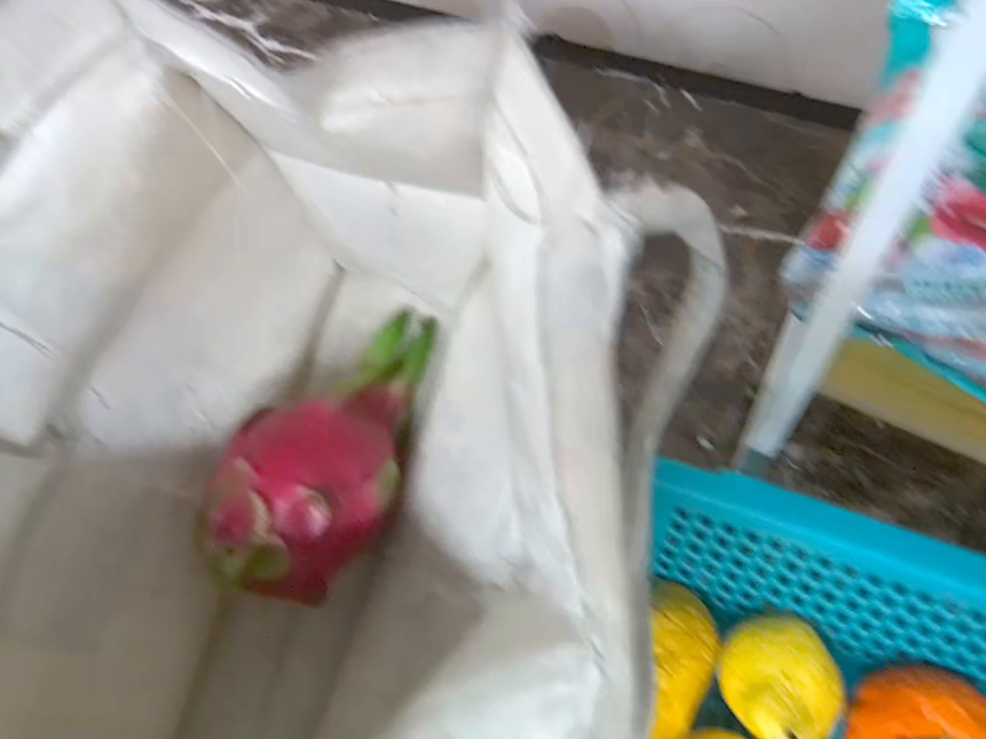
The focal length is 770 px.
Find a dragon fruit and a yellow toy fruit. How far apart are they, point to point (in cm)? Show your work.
Dragon fruit: pixel (300, 494), depth ≈ 36.1 cm
Yellow toy fruit: pixel (781, 676), depth ≈ 35.0 cm
Offset across the image ≈ 23.5 cm
Depth offset = 36.1 - 35.0 = 1.1 cm
Straight-line distance = √(offset across the image² + depth offset²) = √(23.5² + 1.1²) = 23.5 cm
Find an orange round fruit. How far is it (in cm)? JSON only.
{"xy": [910, 705], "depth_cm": 34.1}
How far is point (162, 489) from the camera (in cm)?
40.4
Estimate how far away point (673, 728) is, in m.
0.35
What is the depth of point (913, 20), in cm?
32.2
